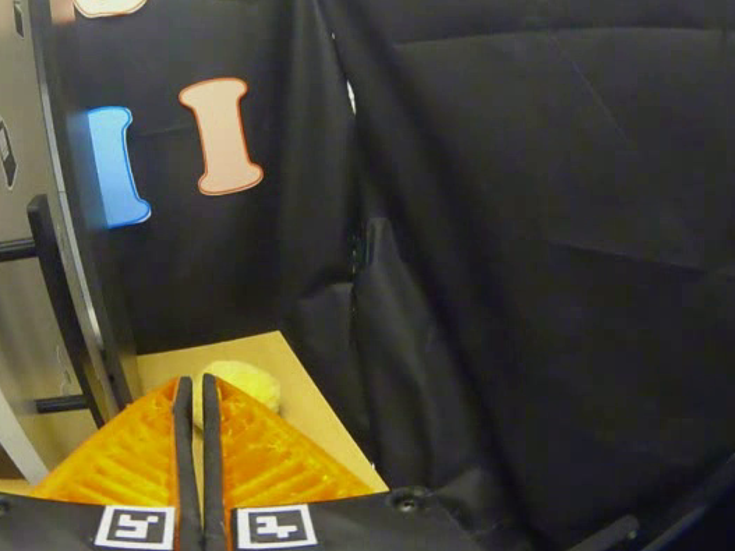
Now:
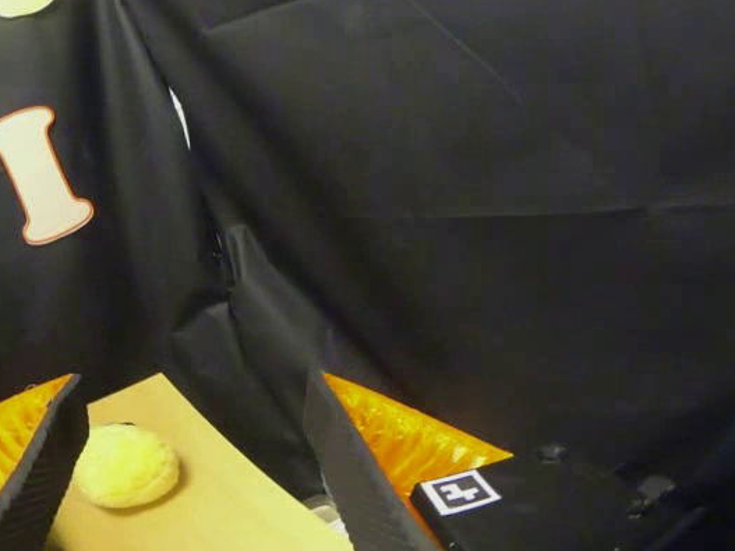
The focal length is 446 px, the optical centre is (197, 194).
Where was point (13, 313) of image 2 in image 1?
[170, 250]
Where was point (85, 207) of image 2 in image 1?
[257, 172]
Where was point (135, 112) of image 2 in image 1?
[315, 100]
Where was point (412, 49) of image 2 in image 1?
[558, 97]
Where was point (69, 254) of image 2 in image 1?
[231, 209]
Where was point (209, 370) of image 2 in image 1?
[317, 339]
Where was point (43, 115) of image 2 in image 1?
[238, 86]
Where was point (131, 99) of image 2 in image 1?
[314, 88]
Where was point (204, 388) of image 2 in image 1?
[309, 353]
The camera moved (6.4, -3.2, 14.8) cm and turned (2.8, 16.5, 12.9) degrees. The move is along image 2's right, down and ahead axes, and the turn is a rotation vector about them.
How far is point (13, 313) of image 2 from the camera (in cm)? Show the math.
In image 1: (170, 250)
Lens distortion: too large to triangulate
Estimated depth ≈ 85.4 cm
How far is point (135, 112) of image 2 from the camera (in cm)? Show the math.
In image 1: (315, 100)
Lens distortion: too large to triangulate
Estimated depth ≈ 94.3 cm
